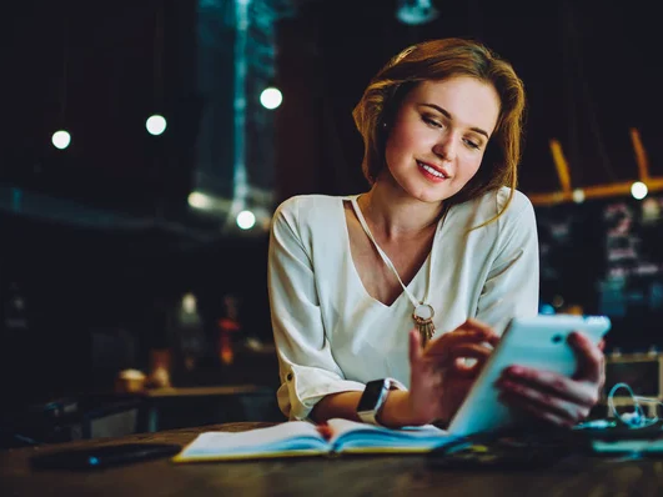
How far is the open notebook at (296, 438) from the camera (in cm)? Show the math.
Opposite edges: (183, 447), (451, 434)
True size ≈ 34.4 cm
Apparent size = sqrt((451 - 183)^2 + (447 - 434)^2) = 268 px
Focal length ≈ 650 px
Depth = focal length * true size / apparent size = 650 * 34.4 / 268 = 83.4 cm
